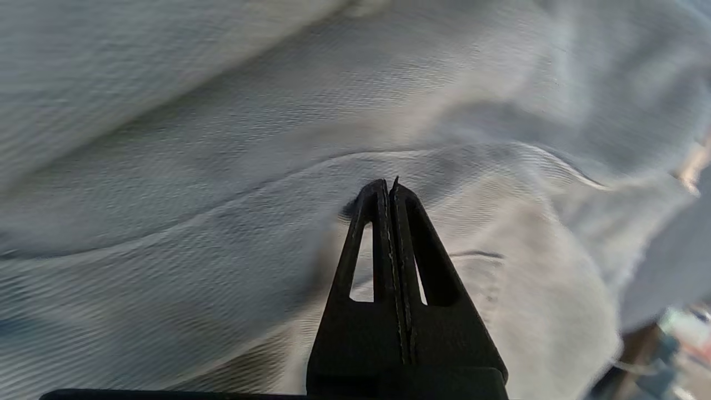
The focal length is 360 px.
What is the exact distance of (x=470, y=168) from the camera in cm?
15.6

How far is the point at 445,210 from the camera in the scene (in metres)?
0.156

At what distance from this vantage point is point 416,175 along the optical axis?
14.8 cm

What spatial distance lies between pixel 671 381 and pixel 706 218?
0.945 meters

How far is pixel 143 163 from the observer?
0.352 ft

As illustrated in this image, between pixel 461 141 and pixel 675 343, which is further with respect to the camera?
pixel 675 343

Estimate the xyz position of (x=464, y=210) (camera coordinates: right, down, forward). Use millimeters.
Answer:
(50, 4, 163)

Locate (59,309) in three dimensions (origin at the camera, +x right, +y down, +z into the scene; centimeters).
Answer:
(-8.5, 3.1, 10.5)

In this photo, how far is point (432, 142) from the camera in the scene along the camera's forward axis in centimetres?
15.0

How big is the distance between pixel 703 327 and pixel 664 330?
10.7 centimetres

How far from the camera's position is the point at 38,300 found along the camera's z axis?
10.3cm

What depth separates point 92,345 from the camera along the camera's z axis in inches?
4.35

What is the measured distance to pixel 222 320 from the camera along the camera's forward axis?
127mm

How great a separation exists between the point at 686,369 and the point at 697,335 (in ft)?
0.425

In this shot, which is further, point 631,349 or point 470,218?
point 631,349

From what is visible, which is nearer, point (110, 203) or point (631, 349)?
point (110, 203)

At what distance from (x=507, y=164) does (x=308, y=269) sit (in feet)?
0.310

